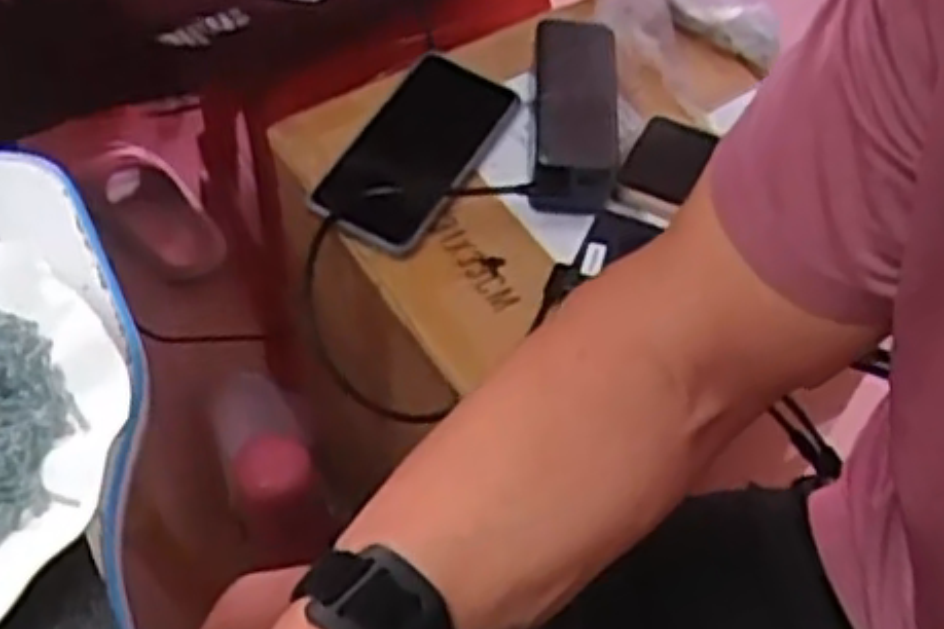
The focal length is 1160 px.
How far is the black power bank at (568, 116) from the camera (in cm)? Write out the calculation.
Opposite edges: (580, 20), (572, 213)
Actual size ≈ 12.7 cm
Size in pixels = sqrt((580 - 572)^2 + (213 - 20)^2) = 193 px
Depth = focal length * actual size / size in pixels = 1160 * 12.7 / 193 = 76.3 cm
